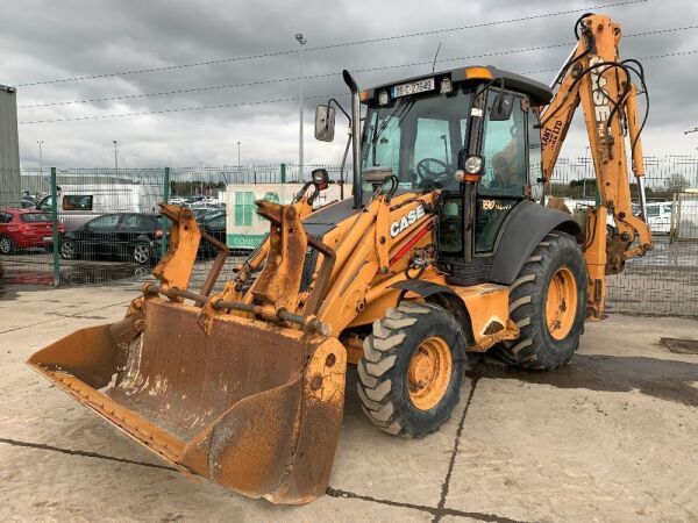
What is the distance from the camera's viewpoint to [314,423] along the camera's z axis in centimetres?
297

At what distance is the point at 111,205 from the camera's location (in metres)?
11.6

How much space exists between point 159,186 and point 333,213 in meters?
6.65

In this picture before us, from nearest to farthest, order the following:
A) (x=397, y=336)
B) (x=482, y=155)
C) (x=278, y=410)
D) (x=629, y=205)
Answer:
(x=278, y=410) → (x=397, y=336) → (x=482, y=155) → (x=629, y=205)

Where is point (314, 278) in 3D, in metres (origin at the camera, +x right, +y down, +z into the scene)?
(-0.25, 0.12, 4.03)

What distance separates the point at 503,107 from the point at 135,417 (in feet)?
10.8

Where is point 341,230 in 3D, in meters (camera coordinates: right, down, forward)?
(-0.06, -0.23, 4.16)

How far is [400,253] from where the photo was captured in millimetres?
4320

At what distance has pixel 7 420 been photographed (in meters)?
4.34

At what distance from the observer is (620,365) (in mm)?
5707

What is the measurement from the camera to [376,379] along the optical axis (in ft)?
11.4

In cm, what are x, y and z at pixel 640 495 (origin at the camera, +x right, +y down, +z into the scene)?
(166, 134, 319)

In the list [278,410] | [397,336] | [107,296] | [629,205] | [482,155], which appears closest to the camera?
[278,410]

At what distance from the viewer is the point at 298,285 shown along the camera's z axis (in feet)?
10.9

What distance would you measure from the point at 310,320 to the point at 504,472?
1.57 meters

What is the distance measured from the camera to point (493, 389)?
492 centimetres

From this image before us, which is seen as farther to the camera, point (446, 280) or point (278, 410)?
point (446, 280)

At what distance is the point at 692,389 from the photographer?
497cm

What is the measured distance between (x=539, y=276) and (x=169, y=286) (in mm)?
3105

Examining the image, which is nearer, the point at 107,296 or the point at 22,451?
the point at 22,451

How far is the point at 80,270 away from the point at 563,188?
10.8 metres

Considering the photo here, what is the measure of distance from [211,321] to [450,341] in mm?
1664

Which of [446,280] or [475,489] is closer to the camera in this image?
[475,489]
